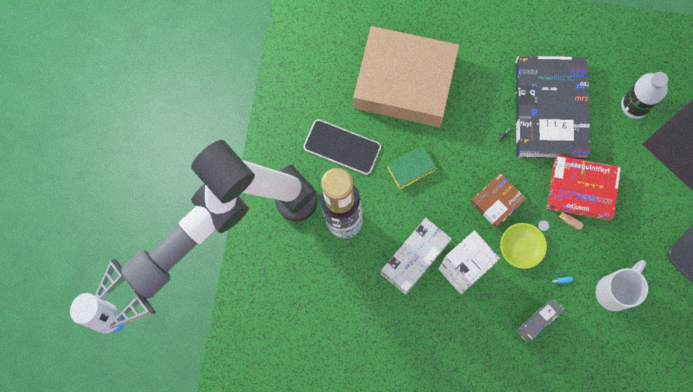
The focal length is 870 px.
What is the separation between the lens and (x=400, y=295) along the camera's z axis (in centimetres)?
176.4

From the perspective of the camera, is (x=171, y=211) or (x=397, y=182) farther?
(x=171, y=211)

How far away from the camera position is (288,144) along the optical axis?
1838 mm

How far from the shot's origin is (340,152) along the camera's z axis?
5.981ft

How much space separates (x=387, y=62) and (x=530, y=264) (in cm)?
50.6

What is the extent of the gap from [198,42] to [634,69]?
4.148 feet

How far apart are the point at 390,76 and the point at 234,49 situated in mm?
871

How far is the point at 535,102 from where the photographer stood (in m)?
1.808

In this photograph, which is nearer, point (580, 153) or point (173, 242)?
point (173, 242)

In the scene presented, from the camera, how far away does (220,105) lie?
8.178 feet

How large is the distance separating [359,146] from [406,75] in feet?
0.585

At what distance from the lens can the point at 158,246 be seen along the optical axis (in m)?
1.429

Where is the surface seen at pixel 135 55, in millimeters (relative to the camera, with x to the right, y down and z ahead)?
(-618, -410, 2532)

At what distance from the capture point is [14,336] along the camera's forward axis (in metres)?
2.367

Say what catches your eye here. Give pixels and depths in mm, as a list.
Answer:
- bowl [523,245]: 1775 mm

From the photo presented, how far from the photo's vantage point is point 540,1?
189.2cm

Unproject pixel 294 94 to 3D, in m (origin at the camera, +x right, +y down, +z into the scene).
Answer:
(-0.112, -0.219, 1.862)

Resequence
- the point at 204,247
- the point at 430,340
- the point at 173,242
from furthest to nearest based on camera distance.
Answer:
the point at 204,247
the point at 430,340
the point at 173,242
